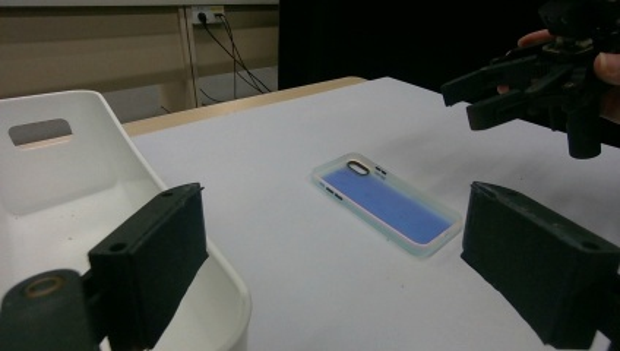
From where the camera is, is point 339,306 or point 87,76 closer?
point 339,306

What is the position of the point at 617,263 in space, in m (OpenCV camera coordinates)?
(0.057, 0.016, 0.058)

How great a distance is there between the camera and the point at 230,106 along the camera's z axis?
0.57m

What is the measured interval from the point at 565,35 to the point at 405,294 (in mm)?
255

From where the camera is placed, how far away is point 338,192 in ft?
1.09

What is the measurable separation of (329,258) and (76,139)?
0.807ft

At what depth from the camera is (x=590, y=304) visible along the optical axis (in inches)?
2.38

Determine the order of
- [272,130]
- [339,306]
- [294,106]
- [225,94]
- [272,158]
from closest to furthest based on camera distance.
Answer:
[339,306]
[272,158]
[272,130]
[294,106]
[225,94]

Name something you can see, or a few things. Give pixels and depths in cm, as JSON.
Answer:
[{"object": "case", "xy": [383, 204], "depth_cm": 32.2}, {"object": "long white bin", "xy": [66, 182], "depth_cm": 28.7}]

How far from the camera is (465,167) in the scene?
1.308 ft

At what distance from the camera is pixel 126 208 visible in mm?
288

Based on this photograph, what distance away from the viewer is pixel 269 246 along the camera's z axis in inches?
10.32

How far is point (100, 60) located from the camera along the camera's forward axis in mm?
1391

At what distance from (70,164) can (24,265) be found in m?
0.09

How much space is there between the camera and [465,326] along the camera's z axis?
0.703 feet

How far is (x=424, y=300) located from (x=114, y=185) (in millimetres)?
298

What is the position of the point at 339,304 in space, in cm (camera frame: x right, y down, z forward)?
(2.1, 9.0, 22.1)

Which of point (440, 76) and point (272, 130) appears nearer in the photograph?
point (272, 130)
